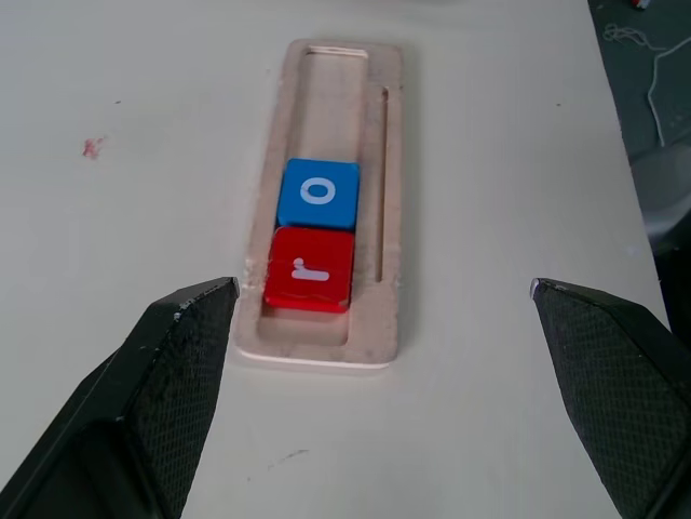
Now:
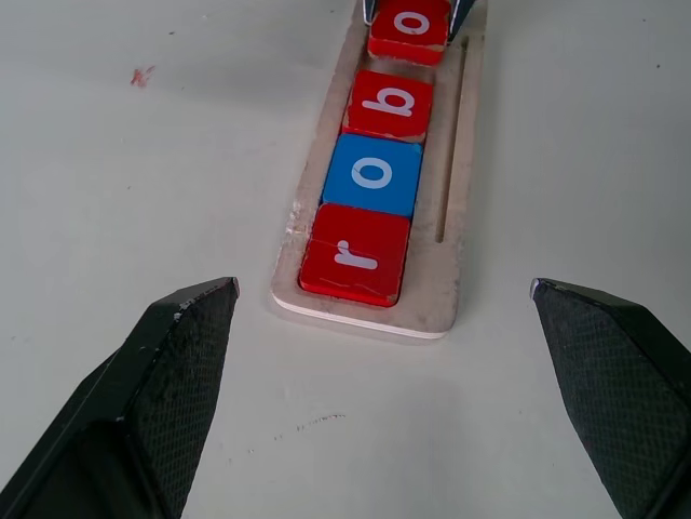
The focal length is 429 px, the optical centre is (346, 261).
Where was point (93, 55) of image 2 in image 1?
[38, 131]
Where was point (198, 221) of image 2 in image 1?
[158, 284]
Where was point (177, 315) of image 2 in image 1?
on the gripper
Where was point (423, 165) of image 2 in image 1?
[359, 213]
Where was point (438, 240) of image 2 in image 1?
[378, 280]
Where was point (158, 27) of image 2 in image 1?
[100, 98]
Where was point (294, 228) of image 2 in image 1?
[249, 284]
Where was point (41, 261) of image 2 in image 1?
[10, 340]
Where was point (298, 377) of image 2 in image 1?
[265, 419]
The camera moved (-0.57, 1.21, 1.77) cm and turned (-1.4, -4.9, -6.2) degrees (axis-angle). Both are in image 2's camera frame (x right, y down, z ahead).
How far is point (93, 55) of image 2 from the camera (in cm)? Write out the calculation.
Match in image 1: (38, 131)
Lens distortion: small
With the camera's turn undone = (38, 131) rotated by (1.4, 4.9, 6.2) degrees = (103, 98)
Shift in y = 98 - 55 = 43 px
Pixels from centre = 98 - 261 = -163 px
Depth = (focal length · move down - pixels from centre · move ahead) / shift = (429 · 1.21 - (-163) · 1.77) / 43 = (519.09 - (-288.51)) / 43 = 807.6 / 43 = 18.8 cm
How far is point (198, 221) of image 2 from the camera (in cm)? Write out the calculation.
Match in image 1: (158, 284)
Lens distortion: small
With the camera's turn undone = (158, 284) rotated by (1.4, 4.9, 6.2) degrees = (200, 255)
Shift in y = 255 - 221 = 34 px
Pixels from centre = 255 - 261 = -6 px
Depth = (focal length · move down - pixels from centre · move ahead) / shift = (429 · 1.21 - (-6) · 1.77) / 34 = (519.09 - (-10.62)) / 34 = 529.71 / 34 = 15.6 cm
